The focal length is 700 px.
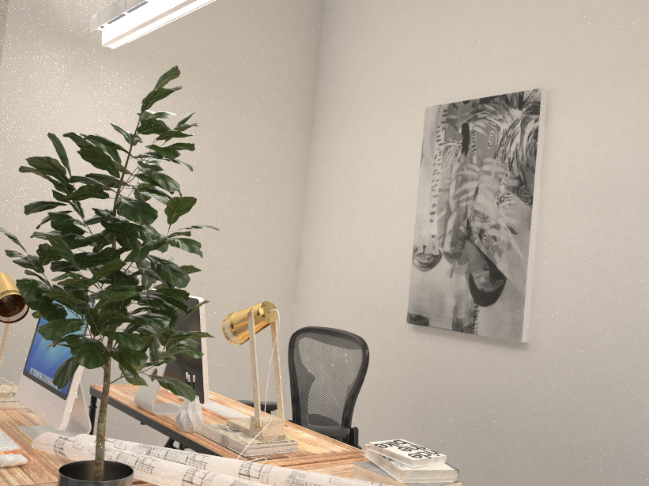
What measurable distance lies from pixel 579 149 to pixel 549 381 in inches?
41.0

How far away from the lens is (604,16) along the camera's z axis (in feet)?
10.2

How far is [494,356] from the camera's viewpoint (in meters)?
3.39

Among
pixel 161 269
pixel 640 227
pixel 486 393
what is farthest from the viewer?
pixel 486 393

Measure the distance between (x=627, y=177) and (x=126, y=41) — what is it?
7.77 feet

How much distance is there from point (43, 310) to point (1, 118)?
2.40 meters

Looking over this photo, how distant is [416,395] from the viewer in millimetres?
3752

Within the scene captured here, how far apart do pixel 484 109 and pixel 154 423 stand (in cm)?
216

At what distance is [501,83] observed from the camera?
3516 mm

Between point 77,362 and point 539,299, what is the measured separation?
2.33 meters

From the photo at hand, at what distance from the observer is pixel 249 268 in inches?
175

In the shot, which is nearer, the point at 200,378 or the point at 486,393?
the point at 200,378

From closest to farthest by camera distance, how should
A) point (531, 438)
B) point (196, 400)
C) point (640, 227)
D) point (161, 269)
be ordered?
point (161, 269) < point (196, 400) < point (640, 227) < point (531, 438)

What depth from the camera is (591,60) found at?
3.14 meters

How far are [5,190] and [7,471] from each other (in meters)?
1.95

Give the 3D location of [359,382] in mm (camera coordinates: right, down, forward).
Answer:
(157, 635, 3200)

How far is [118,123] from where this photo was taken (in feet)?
12.7

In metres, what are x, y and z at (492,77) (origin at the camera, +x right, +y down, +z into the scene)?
(0.85, -0.84, 3.56)

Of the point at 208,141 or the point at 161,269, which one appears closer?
the point at 161,269

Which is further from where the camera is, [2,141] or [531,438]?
[2,141]

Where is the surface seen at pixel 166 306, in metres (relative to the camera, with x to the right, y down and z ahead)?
(-0.37, 0.15, 1.64)

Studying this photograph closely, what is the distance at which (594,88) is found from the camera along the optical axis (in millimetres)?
3116

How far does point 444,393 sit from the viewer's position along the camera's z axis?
3.60m
